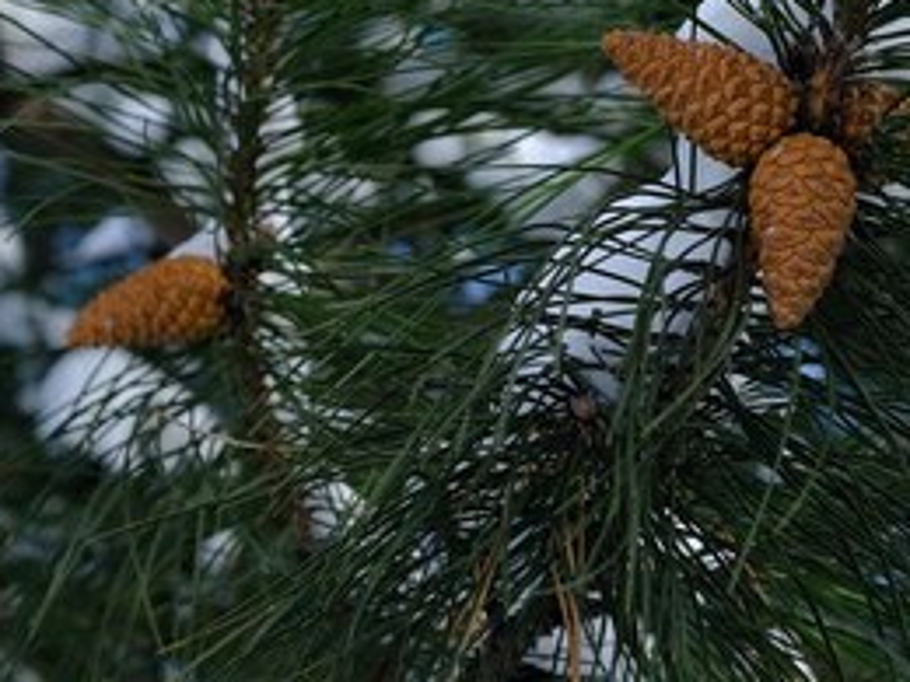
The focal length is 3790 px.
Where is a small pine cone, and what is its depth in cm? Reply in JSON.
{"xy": [799, 222], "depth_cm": 118.8}
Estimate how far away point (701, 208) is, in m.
1.251
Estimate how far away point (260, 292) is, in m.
1.513
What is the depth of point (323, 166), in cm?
155.1
